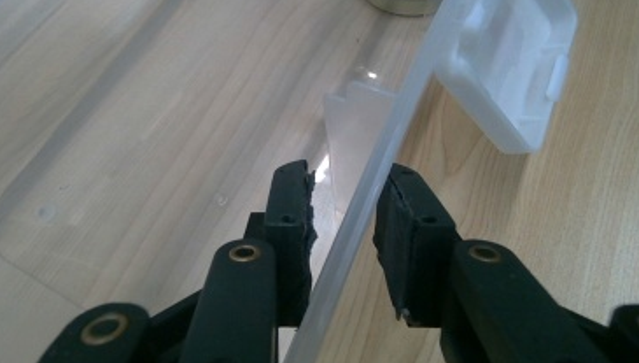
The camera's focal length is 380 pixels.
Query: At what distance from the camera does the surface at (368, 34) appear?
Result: 0.225 m
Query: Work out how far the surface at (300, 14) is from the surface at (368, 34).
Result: 0.045 m
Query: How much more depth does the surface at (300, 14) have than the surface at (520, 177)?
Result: 0.045 m
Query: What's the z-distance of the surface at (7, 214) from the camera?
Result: 0.190 m
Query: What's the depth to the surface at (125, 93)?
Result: 0.217 m
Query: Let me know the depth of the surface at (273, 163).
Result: 0.196 m
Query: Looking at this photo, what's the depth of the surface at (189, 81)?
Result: 0.218 m
